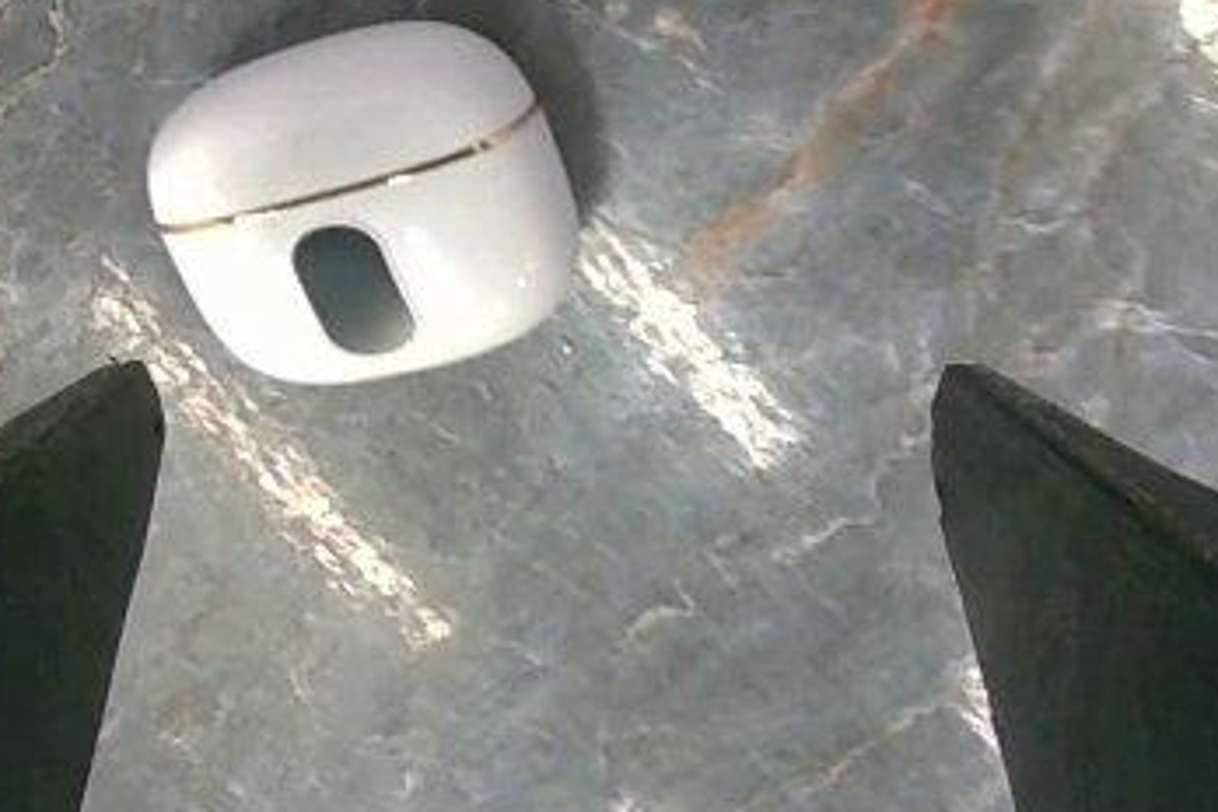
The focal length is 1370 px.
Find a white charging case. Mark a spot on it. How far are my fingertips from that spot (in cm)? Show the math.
Where the fingertips would meet: pixel (543, 396), depth ≈ 14.9 cm
White charging case: pixel (362, 201), depth ≈ 16.5 cm
Ahead = object depth − fingertip depth = 16.5 − 14.9 = 1.6 cm
Right of the fingertips ≈ -2.2 cm
Down from the fingertips ≈ -2.1 cm
Straight-line distance = √(ahead² + right² + down²) = √(1.6² + (-2.2)² + (-2.1)²) = 3.4 cm
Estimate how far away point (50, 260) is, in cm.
20.7
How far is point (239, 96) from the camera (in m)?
0.169
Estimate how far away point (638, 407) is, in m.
0.200
